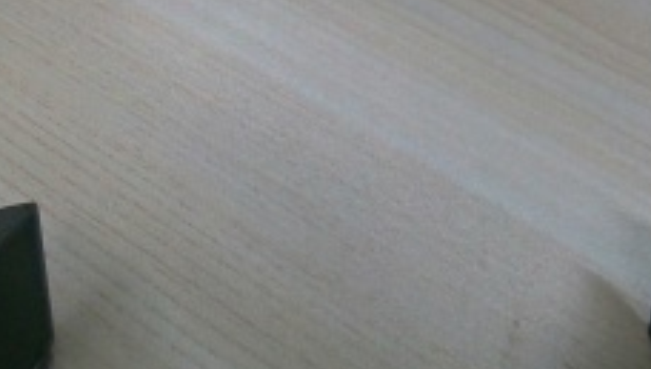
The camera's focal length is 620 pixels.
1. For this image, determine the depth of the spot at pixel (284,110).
approximately 12.2 cm
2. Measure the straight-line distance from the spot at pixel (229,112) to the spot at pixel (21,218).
approximately 5.2 cm
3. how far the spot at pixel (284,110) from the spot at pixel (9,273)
approximately 6.3 cm
